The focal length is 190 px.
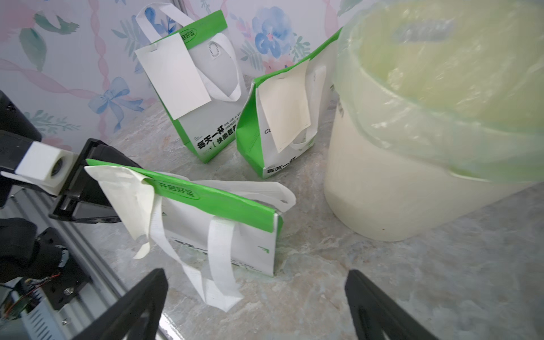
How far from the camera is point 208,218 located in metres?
0.192

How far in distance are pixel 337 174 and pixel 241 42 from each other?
0.604 m

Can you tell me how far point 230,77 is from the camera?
439 mm

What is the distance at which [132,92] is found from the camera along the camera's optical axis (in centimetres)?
70.5

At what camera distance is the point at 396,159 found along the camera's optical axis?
0.684 feet

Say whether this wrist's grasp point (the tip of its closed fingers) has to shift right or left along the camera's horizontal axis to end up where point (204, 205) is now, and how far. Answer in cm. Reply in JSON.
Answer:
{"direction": "left", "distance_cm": 5.3}

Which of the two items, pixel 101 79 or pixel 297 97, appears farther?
pixel 101 79

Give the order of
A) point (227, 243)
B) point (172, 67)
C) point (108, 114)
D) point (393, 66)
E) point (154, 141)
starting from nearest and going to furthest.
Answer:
point (227, 243) < point (393, 66) < point (172, 67) < point (154, 141) < point (108, 114)

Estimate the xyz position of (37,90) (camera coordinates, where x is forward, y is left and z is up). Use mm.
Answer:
(505, 592, 199)

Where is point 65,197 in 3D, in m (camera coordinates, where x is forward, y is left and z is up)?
(0.222, 0.228, -0.030)

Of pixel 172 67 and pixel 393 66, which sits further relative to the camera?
pixel 172 67

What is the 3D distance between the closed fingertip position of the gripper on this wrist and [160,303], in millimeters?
50

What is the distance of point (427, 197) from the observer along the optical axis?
0.747ft

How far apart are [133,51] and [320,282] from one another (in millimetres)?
857

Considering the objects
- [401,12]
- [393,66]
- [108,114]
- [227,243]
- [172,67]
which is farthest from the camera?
[108,114]

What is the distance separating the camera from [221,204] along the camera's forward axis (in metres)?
0.167

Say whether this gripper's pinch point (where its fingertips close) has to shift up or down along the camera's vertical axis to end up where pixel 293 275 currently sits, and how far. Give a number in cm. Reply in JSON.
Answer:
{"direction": "down", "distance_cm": 14.0}

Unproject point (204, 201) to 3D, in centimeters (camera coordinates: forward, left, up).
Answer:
(17.3, 5.0, -2.6)

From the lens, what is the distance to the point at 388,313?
0.064 metres

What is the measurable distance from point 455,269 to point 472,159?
34.0cm

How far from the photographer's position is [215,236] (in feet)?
0.577

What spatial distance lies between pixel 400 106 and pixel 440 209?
0.166 m

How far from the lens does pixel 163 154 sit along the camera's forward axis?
56.8cm

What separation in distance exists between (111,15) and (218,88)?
464mm

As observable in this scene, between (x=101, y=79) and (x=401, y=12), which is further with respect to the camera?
(x=101, y=79)

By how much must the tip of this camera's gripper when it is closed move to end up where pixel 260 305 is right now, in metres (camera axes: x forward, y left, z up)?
(0.255, 0.000, -0.182)

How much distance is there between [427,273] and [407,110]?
347 millimetres
